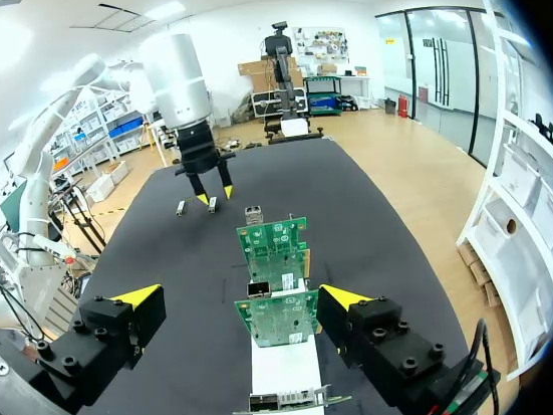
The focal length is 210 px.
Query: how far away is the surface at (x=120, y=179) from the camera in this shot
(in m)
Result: around 2.656 m
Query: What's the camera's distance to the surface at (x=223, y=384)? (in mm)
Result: around 184 mm
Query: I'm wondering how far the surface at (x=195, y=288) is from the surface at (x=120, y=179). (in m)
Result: around 3.336 m
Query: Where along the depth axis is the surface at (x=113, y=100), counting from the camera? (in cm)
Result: around 253.5 cm
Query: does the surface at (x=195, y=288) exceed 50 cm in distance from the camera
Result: no
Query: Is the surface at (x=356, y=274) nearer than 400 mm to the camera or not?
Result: yes
